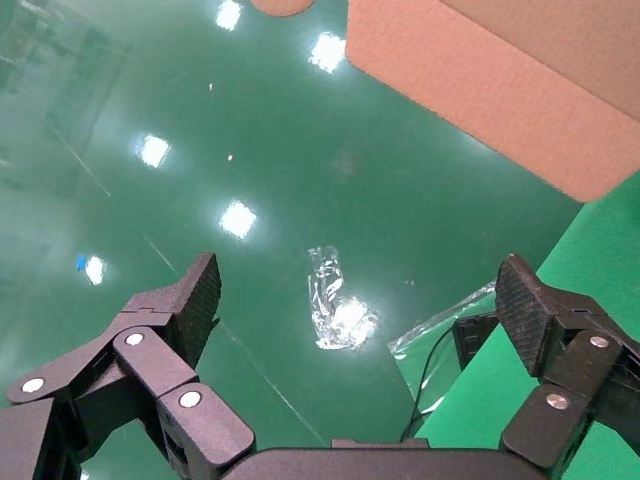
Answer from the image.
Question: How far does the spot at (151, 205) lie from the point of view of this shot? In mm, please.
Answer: 509 mm.

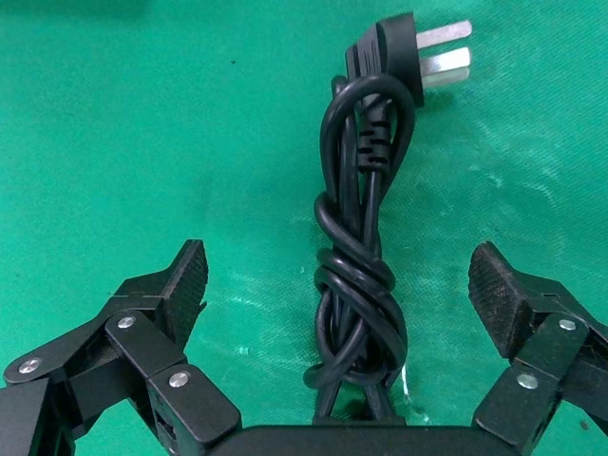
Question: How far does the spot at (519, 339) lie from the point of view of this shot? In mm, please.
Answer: 121 mm.

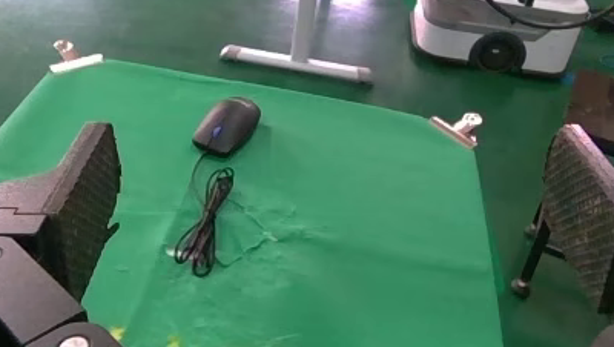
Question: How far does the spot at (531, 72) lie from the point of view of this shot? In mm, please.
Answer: 2355 mm.

